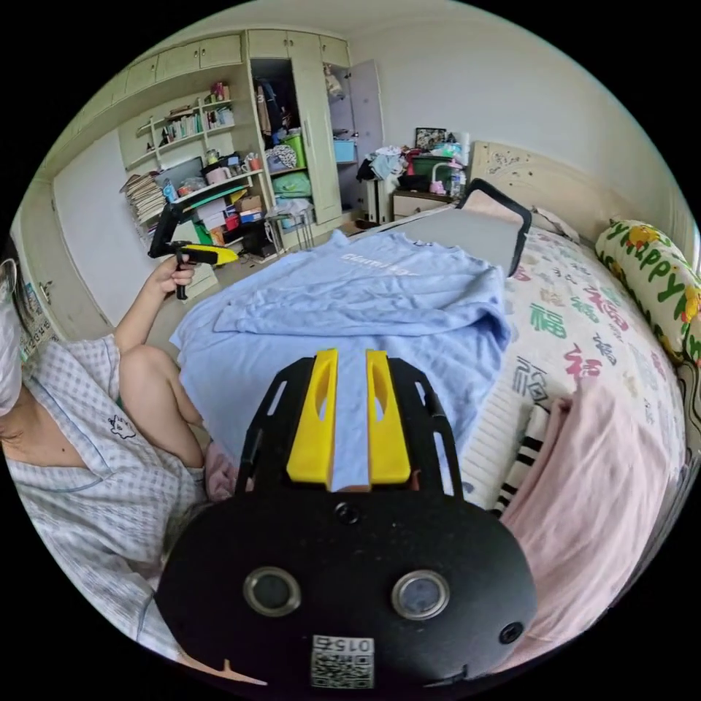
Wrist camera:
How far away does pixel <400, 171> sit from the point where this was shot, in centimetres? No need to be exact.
I'd say 144 centimetres.

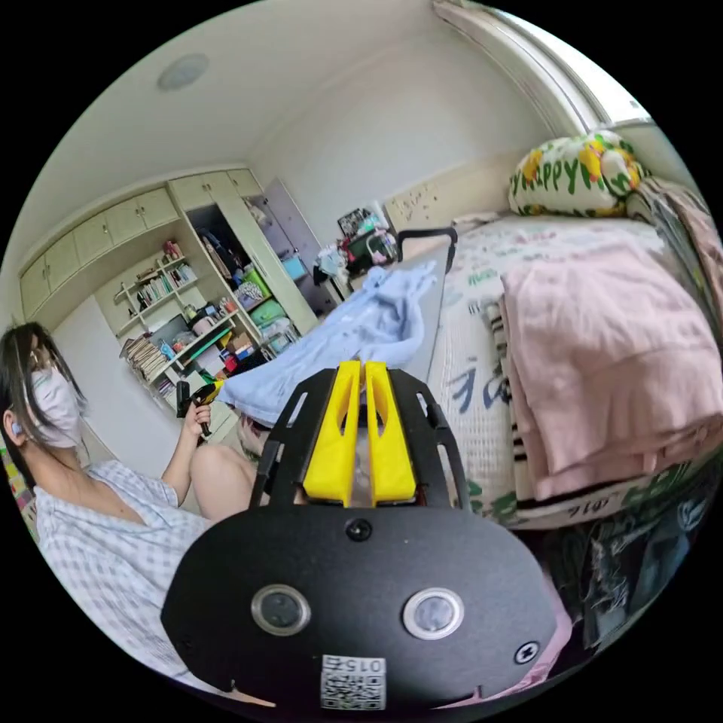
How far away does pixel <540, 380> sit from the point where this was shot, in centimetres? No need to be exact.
I'd say 17 centimetres.

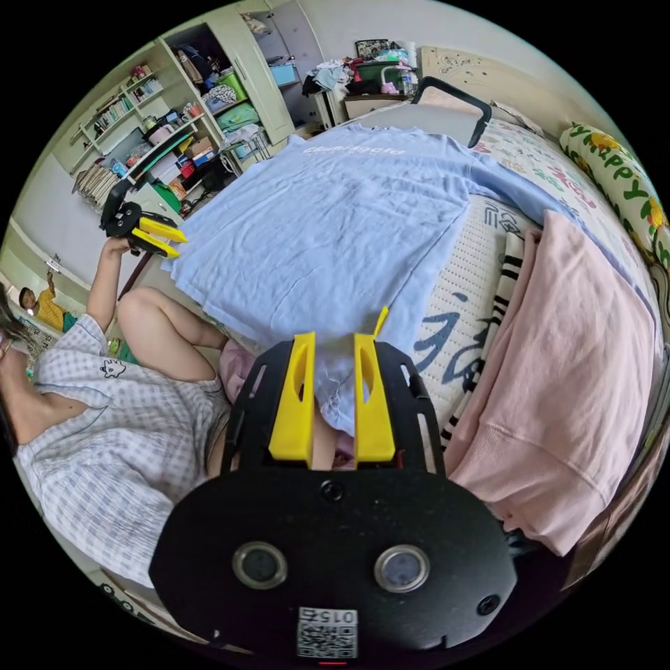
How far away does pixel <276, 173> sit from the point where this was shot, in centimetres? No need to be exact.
I'd say 37 centimetres.

